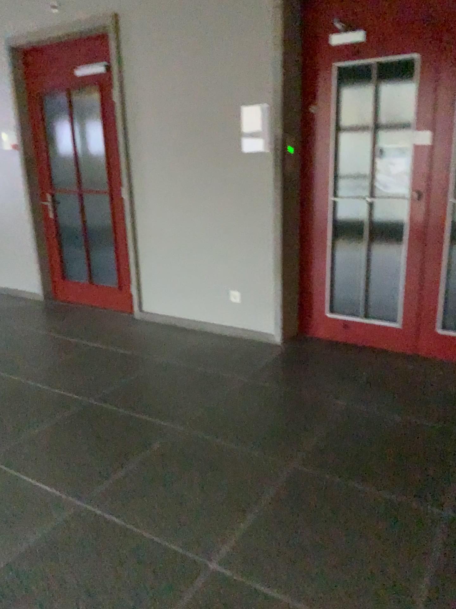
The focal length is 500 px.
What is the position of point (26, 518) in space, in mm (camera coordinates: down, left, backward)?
(902, 822, -2066)

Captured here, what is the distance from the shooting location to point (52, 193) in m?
4.97

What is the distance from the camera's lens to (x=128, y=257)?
176 inches

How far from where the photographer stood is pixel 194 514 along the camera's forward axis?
2059 mm

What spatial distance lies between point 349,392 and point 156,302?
6.57 feet

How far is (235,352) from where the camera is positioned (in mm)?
3732

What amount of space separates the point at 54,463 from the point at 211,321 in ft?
6.41

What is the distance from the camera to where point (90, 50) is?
4.19 meters

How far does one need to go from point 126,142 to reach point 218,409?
95.5 inches

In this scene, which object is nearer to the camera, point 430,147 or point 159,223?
point 430,147

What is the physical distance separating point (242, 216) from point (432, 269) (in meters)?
1.38

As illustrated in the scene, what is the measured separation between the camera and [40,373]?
345 centimetres

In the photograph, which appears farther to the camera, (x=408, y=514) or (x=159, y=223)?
(x=159, y=223)

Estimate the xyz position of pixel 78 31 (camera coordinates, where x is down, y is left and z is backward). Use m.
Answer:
(-2.20, 1.23, -4.18)

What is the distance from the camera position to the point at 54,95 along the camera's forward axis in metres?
4.58

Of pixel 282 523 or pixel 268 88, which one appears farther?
pixel 268 88

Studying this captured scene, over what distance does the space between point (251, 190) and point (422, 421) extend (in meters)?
1.94

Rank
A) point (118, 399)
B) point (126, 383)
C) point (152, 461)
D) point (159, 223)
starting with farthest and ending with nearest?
point (159, 223) > point (126, 383) > point (118, 399) > point (152, 461)

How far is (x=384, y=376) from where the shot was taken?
3.27 metres

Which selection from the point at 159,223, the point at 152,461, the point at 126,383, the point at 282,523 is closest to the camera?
the point at 282,523

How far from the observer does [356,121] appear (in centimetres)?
341

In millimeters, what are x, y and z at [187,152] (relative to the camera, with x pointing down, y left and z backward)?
(-1118, 303, -3883)

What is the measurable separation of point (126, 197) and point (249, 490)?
9.37ft
